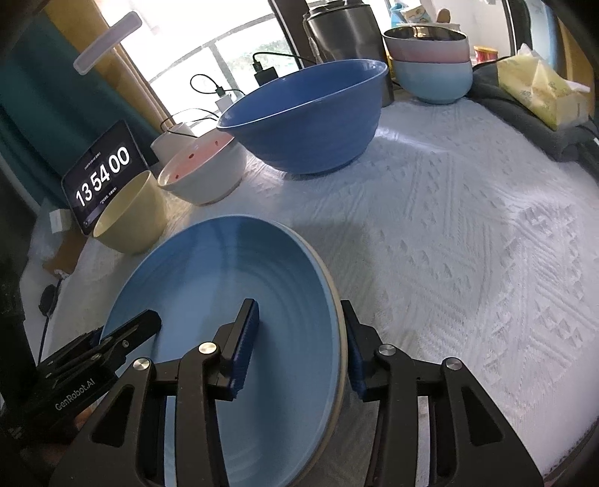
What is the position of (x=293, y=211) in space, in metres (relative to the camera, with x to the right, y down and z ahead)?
(-0.002, -0.028, 0.196)

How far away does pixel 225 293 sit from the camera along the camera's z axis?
0.152 meters

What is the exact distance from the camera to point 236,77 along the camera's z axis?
148.5 cm

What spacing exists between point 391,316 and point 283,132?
0.442ft

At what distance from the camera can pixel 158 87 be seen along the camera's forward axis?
135.6 centimetres

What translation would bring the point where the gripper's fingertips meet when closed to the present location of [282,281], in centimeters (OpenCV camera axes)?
(-0.9, -1.6, 0.2)

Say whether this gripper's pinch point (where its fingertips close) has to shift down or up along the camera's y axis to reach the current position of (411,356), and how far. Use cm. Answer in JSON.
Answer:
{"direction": "down", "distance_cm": 2.1}

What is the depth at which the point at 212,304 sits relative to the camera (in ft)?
0.499

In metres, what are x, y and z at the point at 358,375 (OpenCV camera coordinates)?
(0.022, 0.048, 0.072)

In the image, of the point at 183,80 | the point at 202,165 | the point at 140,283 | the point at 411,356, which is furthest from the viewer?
the point at 183,80

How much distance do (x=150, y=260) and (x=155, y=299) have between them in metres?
0.034

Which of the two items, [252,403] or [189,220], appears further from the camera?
[189,220]

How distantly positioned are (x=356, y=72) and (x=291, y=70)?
6.028ft

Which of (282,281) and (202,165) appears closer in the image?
(282,281)

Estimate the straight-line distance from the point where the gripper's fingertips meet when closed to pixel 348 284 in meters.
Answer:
0.034

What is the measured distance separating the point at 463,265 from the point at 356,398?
0.098 meters

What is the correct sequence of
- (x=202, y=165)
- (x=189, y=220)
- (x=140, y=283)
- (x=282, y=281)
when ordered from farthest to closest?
(x=189, y=220) → (x=202, y=165) → (x=140, y=283) → (x=282, y=281)

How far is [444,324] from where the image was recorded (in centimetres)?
10.0

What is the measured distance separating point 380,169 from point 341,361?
0.556 feet

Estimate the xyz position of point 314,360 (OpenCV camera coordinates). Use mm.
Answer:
(8, 54, 99)

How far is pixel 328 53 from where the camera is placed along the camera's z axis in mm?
222

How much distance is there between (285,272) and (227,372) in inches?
2.74

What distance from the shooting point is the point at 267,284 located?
0.455 feet

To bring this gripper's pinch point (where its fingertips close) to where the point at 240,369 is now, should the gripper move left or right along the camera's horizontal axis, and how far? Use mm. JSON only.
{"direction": "left", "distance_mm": 23}

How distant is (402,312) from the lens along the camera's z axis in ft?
0.377

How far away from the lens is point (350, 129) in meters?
0.152

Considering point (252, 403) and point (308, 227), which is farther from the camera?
point (308, 227)
